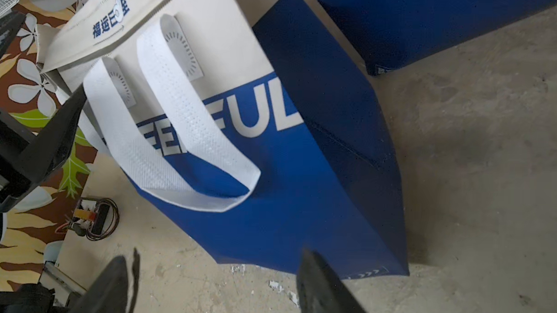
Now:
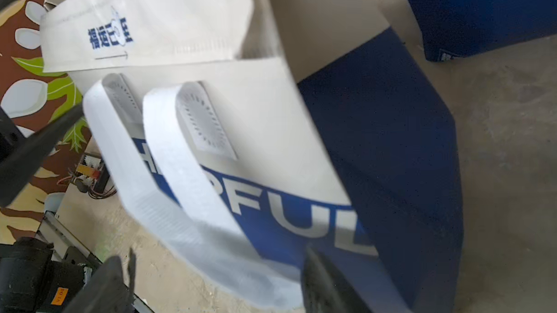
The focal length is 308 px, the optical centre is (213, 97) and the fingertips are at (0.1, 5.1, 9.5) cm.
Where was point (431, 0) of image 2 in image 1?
[354, 26]
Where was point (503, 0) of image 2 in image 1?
[407, 22]
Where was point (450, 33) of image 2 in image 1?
[377, 49]
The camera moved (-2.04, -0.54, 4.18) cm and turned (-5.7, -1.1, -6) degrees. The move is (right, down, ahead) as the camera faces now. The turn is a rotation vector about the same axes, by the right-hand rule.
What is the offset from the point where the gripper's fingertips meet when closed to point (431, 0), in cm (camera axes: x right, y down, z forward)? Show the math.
In image 1: (354, 26)
Lens distortion: small
Corrected for the turn = (354, 26) rotated by (5.7, 1.1, 6) degrees = (374, 8)
Shift in x = 374 - 431 = -57 px
Pixels from centre = 374 - 213 = 161 px
Depth = (focal length * move right - pixels from centre * move ahead) / shift = (308 * (-2.04) - 161 * 4.18) / (-57) = (-628.32 - 672.98) / (-57) = -1301.3 / (-57) = 22.8 cm
Right of the camera ≈ 16.2 cm
Down from the camera ≈ -6.7 cm
Offset = (right, down, depth) - fingertips = (16.2, -6.7, 22.8) - (0.1, 5.1, 9.5) = (16.1, -11.8, 13.3) cm
Between the fingers? no
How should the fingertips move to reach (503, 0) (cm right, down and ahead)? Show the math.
In image 1: (407, 22)
Lens distortion: small
Corrected for the turn = (407, 22) rotated by (5.7, 1.1, 6) degrees = (429, 10)
Shift in x = 429 - 503 = -74 px
Pixels from centre = 429 - 213 = 216 px
Depth = (focal length * move right - pixels from centre * move ahead) / shift = (308 * (-2.04) - 216 * 4.18) / (-74) = (-628.32 - 902.88) / (-74) = -1531.2 / (-74) = 20.7 cm
Right of the camera ≈ 19.6 cm
Down from the camera ≈ -6.1 cm
Offset = (right, down, depth) - fingertips = (19.6, -6.1, 20.7) - (0.1, 5.1, 9.5) = (19.5, -11.2, 11.2) cm
Between the fingers? no
